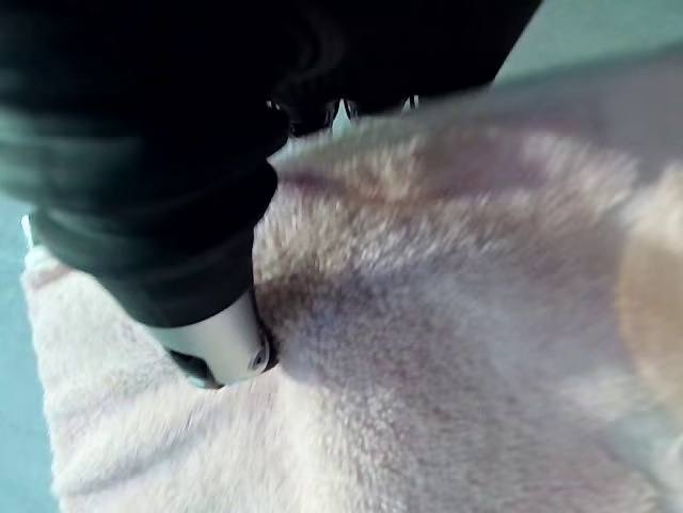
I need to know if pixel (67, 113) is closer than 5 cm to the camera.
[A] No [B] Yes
[A] No

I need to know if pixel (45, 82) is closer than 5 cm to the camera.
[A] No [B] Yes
[A] No

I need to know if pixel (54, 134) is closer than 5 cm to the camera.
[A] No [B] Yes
[A] No

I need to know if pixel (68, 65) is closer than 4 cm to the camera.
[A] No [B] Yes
[A] No

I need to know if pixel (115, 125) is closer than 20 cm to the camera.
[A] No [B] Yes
[B] Yes

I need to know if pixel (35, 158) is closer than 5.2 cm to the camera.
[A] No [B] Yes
[A] No

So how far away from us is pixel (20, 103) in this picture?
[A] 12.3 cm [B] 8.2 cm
[B] 8.2 cm

